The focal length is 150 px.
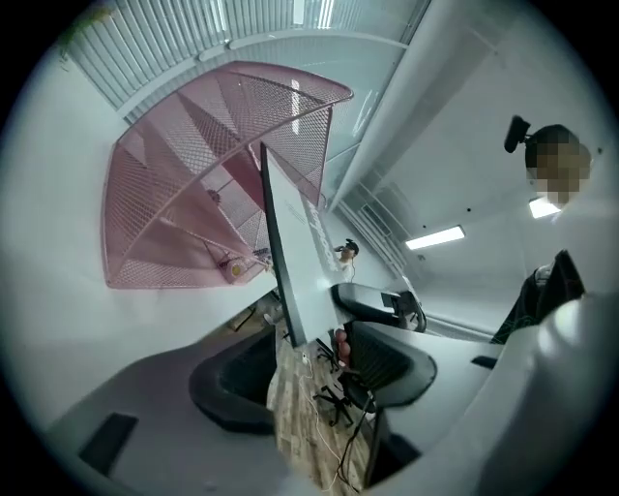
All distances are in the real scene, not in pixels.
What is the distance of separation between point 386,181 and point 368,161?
0.734 meters

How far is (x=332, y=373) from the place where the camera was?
222.7 centimetres

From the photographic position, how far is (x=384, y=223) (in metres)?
3.009

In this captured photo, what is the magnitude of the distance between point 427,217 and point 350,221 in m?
1.731

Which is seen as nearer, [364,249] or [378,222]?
[378,222]

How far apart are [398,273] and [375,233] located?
1.194 m

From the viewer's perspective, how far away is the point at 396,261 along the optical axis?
3.269 m

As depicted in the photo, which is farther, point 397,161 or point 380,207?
point 380,207

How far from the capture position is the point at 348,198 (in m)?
3.571

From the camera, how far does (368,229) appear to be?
3.285m

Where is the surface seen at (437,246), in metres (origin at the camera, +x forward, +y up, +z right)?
(2.475, 0.090, 2.608)

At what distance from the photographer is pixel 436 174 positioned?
5.529ft

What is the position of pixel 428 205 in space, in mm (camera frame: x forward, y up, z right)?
(2173, 819, 2129)

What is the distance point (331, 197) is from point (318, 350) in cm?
315.6

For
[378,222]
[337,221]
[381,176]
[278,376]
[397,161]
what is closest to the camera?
[278,376]

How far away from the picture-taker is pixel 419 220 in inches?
101.62

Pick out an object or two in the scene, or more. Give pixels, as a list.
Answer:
- notebook (289,261)
- organizer (184,213)

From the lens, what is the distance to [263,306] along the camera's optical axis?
7.913 ft
